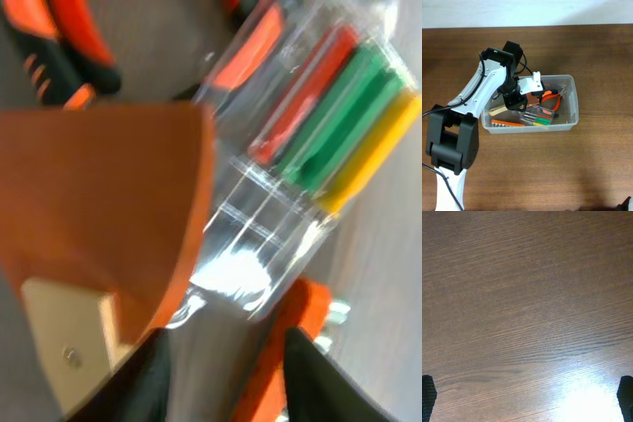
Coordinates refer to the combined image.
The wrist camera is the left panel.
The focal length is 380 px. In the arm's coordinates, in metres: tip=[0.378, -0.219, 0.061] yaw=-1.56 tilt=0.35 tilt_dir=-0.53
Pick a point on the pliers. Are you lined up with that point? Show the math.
Pliers: pixel (65, 47)
Spot straight below the gripper: (199, 272)
Offset right in the picture ≈ -0.045 m
Offset up in the picture ≈ 0.081 m
Picture right, in the arm's axes = (cos(yaw), sin(yaw)) = (cos(-1.56), sin(-1.56)) = (0.011, -1.000)
Picture up, in the arm's axes = (-sin(yaw), cos(yaw)) = (1.000, 0.011)
Move = offset right · picture right + offset up · picture up = -0.045 · (0.011, -1.000) + 0.081 · (1.000, 0.011) = (0.081, 0.046) m
New position = tip + move = (0.378, -0.219) + (0.081, 0.046) = (0.459, -0.173) m
Distance to move = √(0.081² + 0.046²) = 0.093 m
Lined up (within 0.02 m)? 0.093 ≥ 0.02, so no
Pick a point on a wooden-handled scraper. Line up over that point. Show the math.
Wooden-handled scraper: pixel (88, 200)
Spot straight below the gripper: (199, 272)
Offset right in the picture ≈ -0.036 m
Offset up in the picture ≈ 0.034 m
Picture right, in the arm's axes = (cos(yaw), sin(yaw)) = (cos(-1.56), sin(-1.56)) = (0.011, -1.000)
Picture up, in the arm's axes = (-sin(yaw), cos(yaw)) = (1.000, 0.011)
Move = offset right · picture right + offset up · picture up = -0.036 · (0.011, -1.000) + 0.034 · (1.000, 0.011) = (0.034, 0.036) m
New position = tip + move = (0.378, -0.219) + (0.034, 0.036) = (0.412, -0.183) m
Distance to move = √(0.034² + 0.036²) = 0.050 m
Lined up before moving (within 0.02 m)? 0.050 ≥ 0.02, so no
